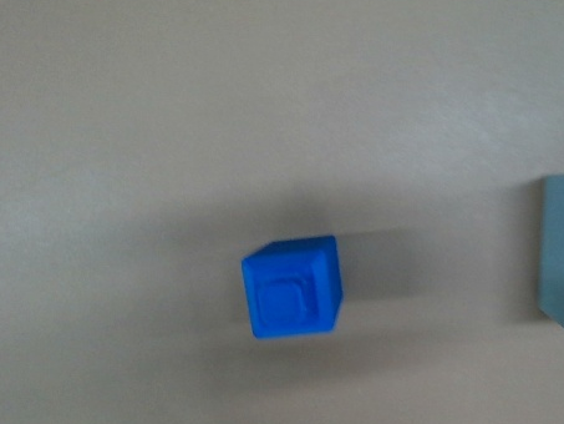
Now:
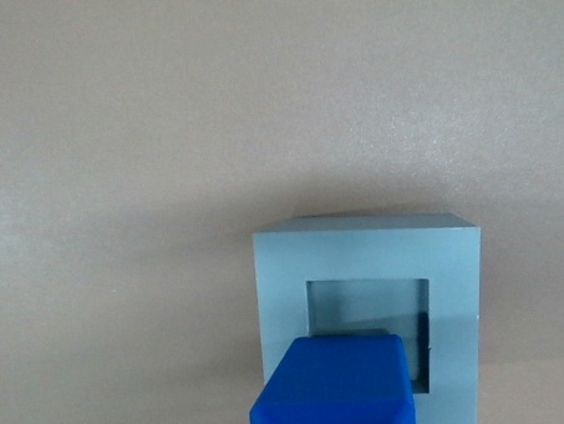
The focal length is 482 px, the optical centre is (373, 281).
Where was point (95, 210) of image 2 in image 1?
[376, 165]
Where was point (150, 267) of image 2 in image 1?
[418, 216]
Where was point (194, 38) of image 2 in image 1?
[479, 18]
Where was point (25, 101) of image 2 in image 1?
[327, 70]
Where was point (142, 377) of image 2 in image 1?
[400, 314]
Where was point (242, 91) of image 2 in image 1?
[515, 65]
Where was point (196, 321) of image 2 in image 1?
[453, 264]
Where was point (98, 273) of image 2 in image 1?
[372, 221]
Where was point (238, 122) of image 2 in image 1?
[509, 92]
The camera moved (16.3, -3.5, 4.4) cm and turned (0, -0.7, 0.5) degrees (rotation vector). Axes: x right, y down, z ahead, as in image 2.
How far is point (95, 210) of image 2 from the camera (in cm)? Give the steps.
In image 1: (376, 165)
Lens distortion: small
Corrected for the turn = (376, 165) rotated by (0, 0.7, -0.5) degrees = (381, 165)
Shift in x = 381 − 95 = 286 px
Pixels from centre = 381 − 373 = 8 px
Depth = (focal length × move right − pixels from centre × move ahead) / shift = (482 × 16.3 − 8 × 4.4) / 286 = (7856.6 − 35.2) / 286 = 7821.4 / 286 = 27.3 cm
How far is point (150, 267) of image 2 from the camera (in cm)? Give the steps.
In image 1: (418, 216)
Lens distortion: small
Corrected for the turn = (418, 216) rotated by (0, 0.7, -0.5) degrees = (423, 216)
Shift in x = 423 − 150 = 273 px
Pixels from centre = 423 − 373 = 50 px
Depth = (focal length × move right − pixels from centre × move ahead) / shift = (482 × 16.3 − 50 × 4.4) / 273 = (7856.6 − 220) / 273 = 7636.6 / 273 = 28.0 cm
